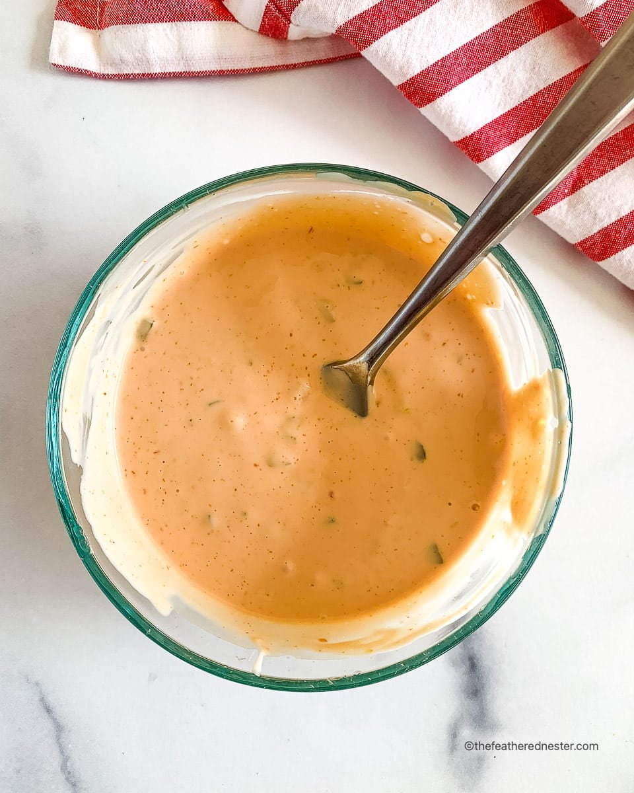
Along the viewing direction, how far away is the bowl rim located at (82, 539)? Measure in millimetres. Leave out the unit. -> 310
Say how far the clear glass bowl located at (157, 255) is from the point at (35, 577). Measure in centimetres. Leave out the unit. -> 10
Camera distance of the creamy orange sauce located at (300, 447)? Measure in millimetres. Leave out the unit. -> 323
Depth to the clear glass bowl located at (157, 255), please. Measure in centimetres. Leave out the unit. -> 33
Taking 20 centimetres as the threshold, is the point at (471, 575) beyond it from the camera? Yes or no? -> yes
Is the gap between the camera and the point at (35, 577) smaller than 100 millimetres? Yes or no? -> no
